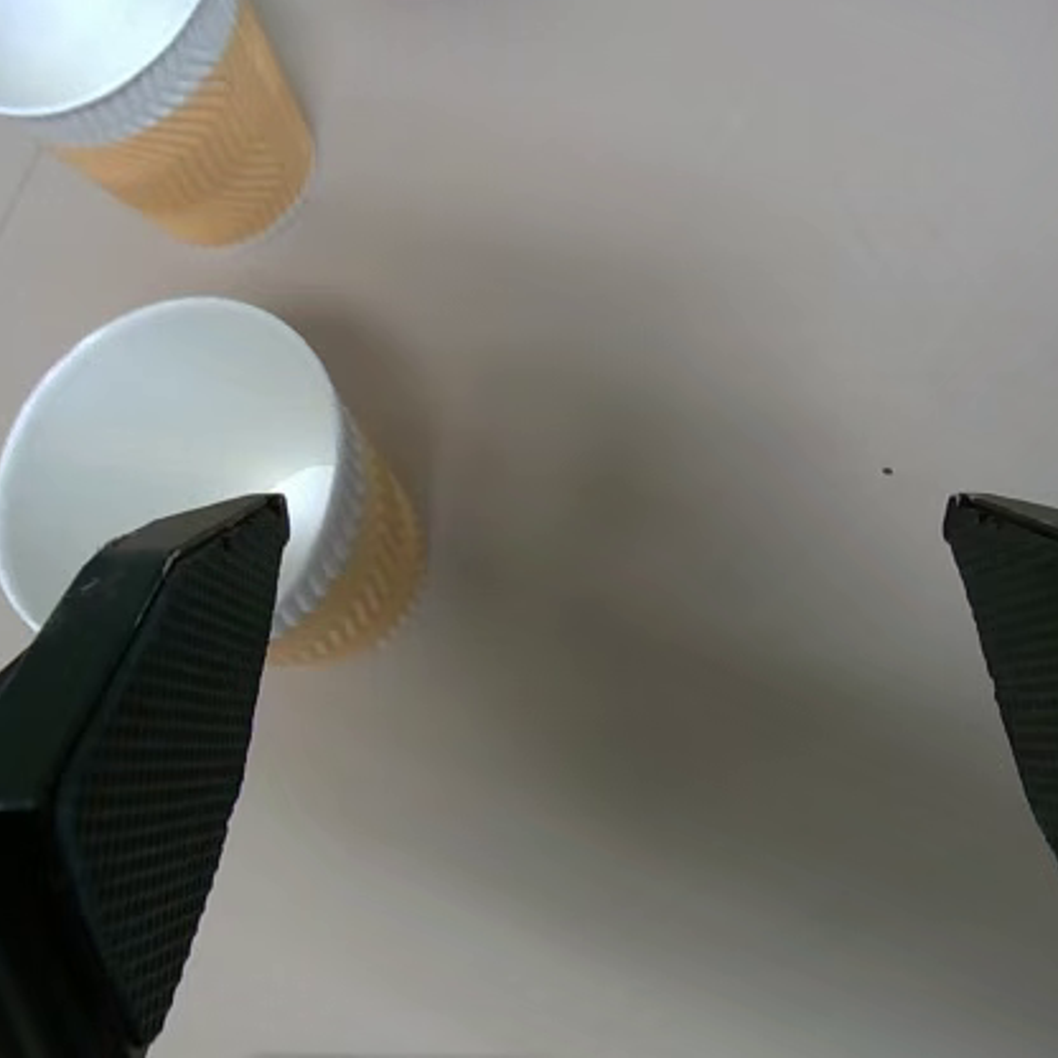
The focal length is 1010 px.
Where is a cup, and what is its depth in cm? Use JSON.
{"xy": [92, 21], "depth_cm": 26.4}
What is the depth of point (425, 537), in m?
0.271
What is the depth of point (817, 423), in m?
0.255
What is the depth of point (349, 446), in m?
0.204
